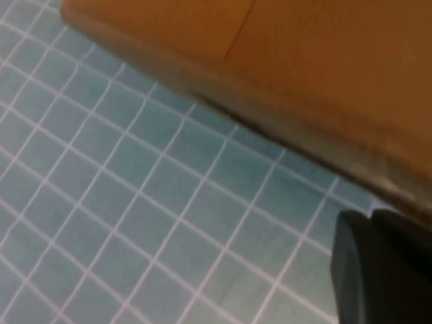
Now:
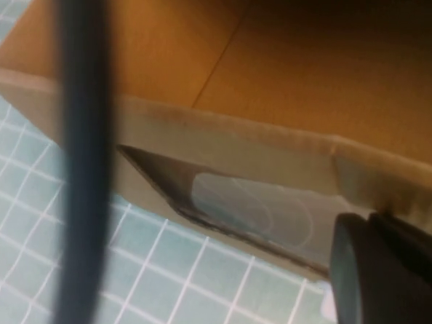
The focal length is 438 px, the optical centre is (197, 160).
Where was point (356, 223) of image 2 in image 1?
on the gripper
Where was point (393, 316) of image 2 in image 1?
on the gripper
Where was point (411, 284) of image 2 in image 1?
on the gripper
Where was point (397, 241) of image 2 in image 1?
on the gripper
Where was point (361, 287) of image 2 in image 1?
on the gripper
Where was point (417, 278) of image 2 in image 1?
on the gripper
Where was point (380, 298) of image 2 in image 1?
on the gripper
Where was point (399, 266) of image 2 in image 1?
on the gripper
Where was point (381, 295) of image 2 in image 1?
on the gripper
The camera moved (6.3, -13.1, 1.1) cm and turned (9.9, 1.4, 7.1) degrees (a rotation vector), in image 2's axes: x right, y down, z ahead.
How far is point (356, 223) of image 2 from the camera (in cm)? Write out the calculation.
Same point in image 1: it moves with the camera, so can't triangulate
Depth ≈ 10.3 cm
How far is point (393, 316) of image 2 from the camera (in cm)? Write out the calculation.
Same point in image 1: it moves with the camera, so can't triangulate
Depth ≈ 6.0 cm
